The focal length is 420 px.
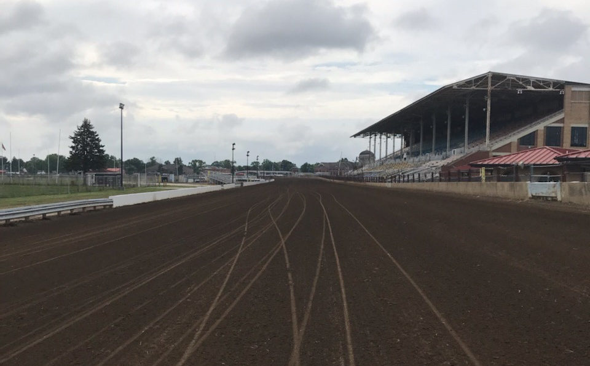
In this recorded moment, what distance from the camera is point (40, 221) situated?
55.1 feet

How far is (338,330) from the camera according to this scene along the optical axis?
15.9ft

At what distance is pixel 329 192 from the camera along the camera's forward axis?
39812 millimetres

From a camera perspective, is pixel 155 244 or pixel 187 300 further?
pixel 155 244

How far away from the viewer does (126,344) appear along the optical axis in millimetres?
4488

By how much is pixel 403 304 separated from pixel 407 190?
32941 mm

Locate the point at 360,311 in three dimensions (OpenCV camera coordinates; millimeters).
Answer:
(851, 1670, 5480)

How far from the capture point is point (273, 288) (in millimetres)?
6609

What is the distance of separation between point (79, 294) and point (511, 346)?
588 centimetres

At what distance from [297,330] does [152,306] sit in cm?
219

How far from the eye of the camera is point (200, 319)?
5.23 metres

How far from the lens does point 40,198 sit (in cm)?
3061

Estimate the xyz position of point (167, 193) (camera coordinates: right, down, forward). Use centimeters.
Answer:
(-974, 80, 3219)

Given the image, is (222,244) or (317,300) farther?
(222,244)

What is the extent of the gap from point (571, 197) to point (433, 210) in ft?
17.0

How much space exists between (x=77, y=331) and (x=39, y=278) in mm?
3262

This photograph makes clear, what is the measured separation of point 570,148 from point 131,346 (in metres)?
56.1

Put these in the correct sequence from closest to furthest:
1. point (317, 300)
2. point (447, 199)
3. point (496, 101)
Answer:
point (317, 300), point (447, 199), point (496, 101)

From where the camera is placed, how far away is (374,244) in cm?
1039

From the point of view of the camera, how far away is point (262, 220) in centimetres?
1617

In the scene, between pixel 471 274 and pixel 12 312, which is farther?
pixel 471 274

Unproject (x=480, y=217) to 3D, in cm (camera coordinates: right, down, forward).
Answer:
(648, 120, 1470)

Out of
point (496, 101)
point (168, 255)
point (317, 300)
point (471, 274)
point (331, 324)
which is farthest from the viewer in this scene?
point (496, 101)
